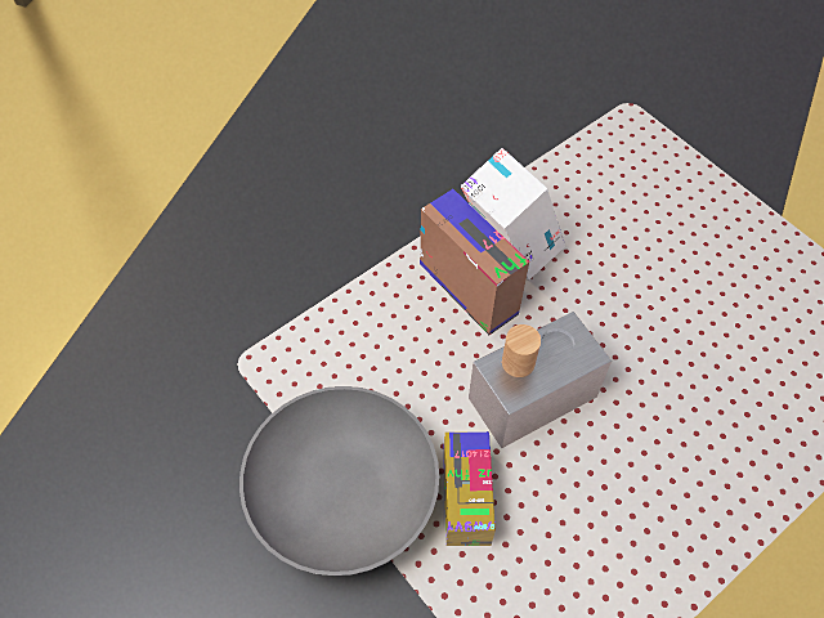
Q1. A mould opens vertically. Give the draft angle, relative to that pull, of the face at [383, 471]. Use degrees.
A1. 87

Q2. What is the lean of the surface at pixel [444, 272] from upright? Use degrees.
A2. 0

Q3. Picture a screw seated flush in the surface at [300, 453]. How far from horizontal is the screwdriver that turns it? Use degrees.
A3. 63

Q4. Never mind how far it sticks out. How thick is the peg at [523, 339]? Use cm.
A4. 3

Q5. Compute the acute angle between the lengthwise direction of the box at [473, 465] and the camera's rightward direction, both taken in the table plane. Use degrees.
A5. 89

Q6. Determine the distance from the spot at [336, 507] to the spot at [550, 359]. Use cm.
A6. 21

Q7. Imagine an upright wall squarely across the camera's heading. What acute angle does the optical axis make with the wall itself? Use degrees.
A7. 32

